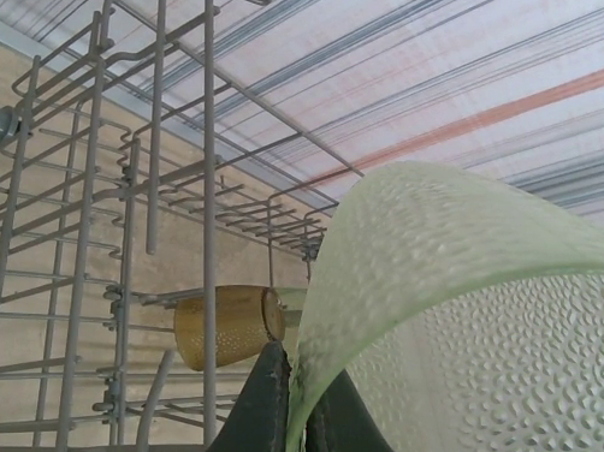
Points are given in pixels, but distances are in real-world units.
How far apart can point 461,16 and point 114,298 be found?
1.437 ft

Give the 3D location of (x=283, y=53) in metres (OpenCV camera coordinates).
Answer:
(-0.021, -0.191, 0.508)

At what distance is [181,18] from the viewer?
17.57 inches

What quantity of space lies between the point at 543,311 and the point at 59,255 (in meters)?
0.369

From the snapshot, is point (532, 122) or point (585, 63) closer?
point (585, 63)

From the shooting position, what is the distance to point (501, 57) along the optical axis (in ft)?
1.804

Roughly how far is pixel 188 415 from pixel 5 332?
0.198m

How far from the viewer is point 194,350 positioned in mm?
394

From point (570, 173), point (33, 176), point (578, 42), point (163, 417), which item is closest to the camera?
point (33, 176)

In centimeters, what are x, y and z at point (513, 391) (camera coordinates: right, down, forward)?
(6.0, 4.7, 13.6)

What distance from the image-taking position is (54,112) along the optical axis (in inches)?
15.76

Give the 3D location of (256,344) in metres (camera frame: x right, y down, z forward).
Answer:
(-0.038, 0.099, 0.397)

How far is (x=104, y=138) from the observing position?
46.0 centimetres

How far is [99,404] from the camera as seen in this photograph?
1.195 feet

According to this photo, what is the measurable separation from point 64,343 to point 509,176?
2.536 ft

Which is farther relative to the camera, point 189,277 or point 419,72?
point 419,72

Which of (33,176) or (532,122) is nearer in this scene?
(33,176)

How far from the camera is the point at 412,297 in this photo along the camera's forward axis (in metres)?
0.076

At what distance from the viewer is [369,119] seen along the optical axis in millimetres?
650

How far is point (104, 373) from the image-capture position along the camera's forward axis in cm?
37.9

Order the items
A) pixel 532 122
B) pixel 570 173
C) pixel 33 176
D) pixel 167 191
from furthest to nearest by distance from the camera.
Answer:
pixel 570 173 → pixel 532 122 → pixel 167 191 → pixel 33 176

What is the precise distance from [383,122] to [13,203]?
1.622 ft

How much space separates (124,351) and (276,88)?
34.6 cm
